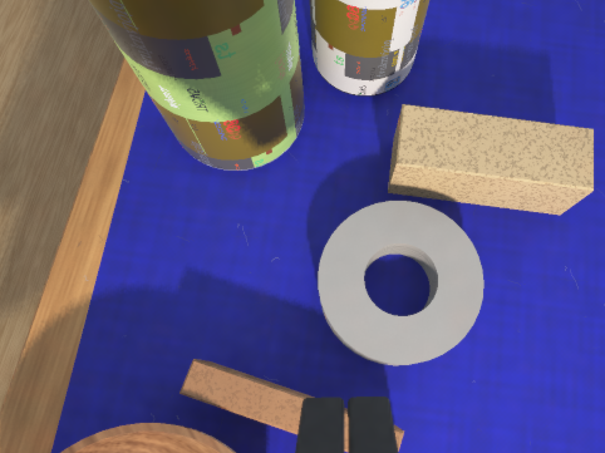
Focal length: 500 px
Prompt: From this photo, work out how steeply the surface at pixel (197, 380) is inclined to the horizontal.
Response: 0 deg.

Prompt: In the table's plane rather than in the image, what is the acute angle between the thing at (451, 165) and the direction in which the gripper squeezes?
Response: 8 deg.

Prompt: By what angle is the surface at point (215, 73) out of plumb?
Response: 0 deg.

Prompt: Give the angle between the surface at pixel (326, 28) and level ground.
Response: 90 deg.

